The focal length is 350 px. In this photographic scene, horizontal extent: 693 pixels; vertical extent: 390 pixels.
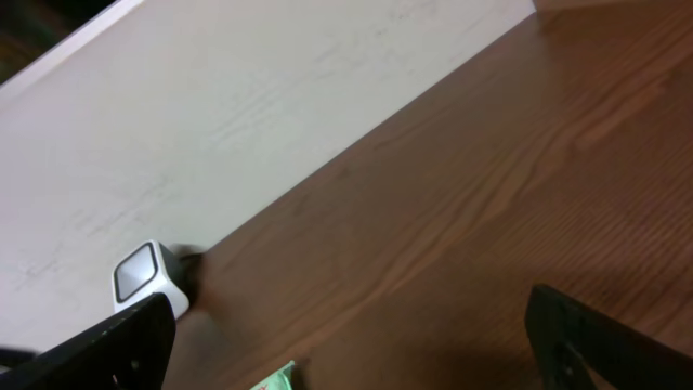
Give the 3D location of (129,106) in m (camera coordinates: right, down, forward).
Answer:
(-0.319, -0.130, 0.520)

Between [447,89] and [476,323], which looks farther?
[447,89]

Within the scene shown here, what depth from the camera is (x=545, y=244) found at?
0.886 feet

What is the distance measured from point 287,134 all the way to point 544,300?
54.0 cm

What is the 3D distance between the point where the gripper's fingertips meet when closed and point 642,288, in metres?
0.22

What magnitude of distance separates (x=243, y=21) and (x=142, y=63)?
158 millimetres

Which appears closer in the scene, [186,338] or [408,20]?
[186,338]

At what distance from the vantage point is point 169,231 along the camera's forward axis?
0.60 metres

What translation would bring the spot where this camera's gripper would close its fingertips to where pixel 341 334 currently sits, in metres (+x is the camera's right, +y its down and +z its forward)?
(-0.001, 0.092, 0.221)

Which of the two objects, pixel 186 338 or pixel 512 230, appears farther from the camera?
pixel 186 338

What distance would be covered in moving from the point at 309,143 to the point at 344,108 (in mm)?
85

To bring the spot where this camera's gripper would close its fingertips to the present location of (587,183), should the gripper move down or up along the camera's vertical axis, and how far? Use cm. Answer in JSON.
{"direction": "up", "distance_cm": 4.3}

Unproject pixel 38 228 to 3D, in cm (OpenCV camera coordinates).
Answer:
(-48.1, 5.4, 54.8)

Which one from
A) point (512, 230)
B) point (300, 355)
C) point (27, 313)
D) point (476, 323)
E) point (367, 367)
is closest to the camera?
point (476, 323)

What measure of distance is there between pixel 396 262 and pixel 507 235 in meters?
0.10

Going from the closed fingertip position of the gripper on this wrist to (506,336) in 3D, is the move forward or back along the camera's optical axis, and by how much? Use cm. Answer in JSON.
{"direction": "forward", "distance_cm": 14.0}

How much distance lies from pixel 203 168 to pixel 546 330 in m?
0.57

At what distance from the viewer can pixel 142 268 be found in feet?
1.68

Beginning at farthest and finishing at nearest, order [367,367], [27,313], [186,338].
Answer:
[27,313]
[186,338]
[367,367]

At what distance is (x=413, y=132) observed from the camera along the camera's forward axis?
0.53 metres

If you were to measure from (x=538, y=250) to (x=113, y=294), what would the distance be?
0.54m

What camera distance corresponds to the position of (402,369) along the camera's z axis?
0.26 meters

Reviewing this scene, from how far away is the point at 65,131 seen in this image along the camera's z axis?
51.2cm

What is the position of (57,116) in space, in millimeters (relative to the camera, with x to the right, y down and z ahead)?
(-413, -111, 503)

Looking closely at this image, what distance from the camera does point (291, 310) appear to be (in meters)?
0.38

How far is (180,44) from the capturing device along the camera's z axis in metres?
0.51

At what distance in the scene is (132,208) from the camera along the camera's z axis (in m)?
0.57
